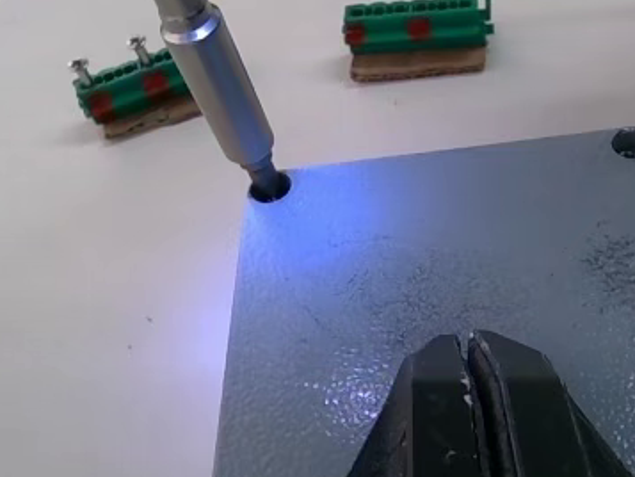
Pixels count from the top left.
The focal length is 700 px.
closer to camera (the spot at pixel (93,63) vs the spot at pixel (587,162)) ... The spot at pixel (587,162)
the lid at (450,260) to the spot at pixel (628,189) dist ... 3.5 centimetres
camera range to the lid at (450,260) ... 11.9 centimetres
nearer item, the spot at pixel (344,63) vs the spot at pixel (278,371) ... The spot at pixel (278,371)
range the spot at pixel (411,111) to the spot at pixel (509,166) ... 8.5 centimetres
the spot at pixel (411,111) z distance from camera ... 21.2 centimetres
